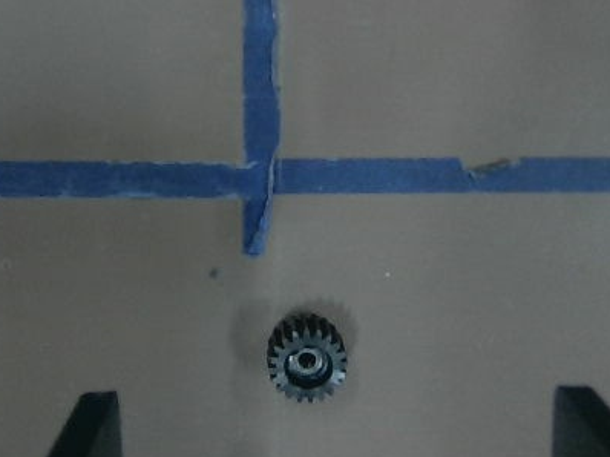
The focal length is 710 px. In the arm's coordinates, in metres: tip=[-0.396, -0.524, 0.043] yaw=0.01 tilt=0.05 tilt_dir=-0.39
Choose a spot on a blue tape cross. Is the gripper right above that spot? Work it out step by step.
Blue tape cross: pixel (261, 180)
Spot straight below the gripper: (317, 341)
Gap right in the picture ≈ -0.015 m
Gap up in the picture ≈ 0.044 m
Picture right, in the arm's axes = (cos(yaw), sin(yaw)) = (cos(0.01), sin(0.01)) = (1.000, 0.010)
Picture up, in the arm's axes = (-sin(yaw), cos(yaw)) = (-0.010, 1.000)
Move = gap right · picture right + gap up · picture up = -0.015 · (1.000, 0.010) + 0.044 · (-0.010, 1.000) = (-0.015, 0.044) m
Target = tip + move = (-0.396, -0.524) + (-0.015, 0.044) = (-0.411, -0.480) m
Distance to move = √((-0.015)² + 0.044²) = 0.046 m
Lined up (within 0.02 m)? 0.046 ≥ 0.02, so no
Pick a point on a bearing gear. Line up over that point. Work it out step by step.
Bearing gear: pixel (307, 355)
Spot straight below the gripper: (317, 341)
Gap right in the picture ≈ -0.002 m
Gap up in the picture ≈ -0.005 m
Picture right, in the arm's axes = (cos(yaw), sin(yaw)) = (cos(0.01), sin(0.01)) = (1.000, 0.010)
Picture up, in the arm's axes = (-sin(yaw), cos(yaw)) = (-0.010, 1.000)
Move = gap right · picture right + gap up · picture up = -0.002 · (1.000, 0.010) + (-0.005) · (-0.010, 1.000) = (-0.002, -0.005) m
Target = tip + move = (-0.396, -0.524) + (-0.002, -0.005) = (-0.398, -0.529) m
Distance to move = √((-0.002)² + (-0.005)²) = 0.005 m
Already lined up (within 0.02 m)? 0.005 < 0.02, so yes
